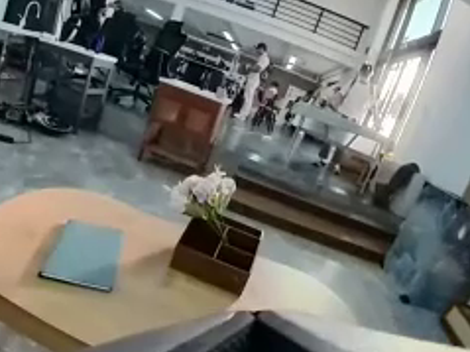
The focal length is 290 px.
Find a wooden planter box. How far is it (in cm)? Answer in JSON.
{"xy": [201, 256], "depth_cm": 67.5}
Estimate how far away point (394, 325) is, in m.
1.494
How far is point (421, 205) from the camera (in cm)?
197.6
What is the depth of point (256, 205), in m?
2.344
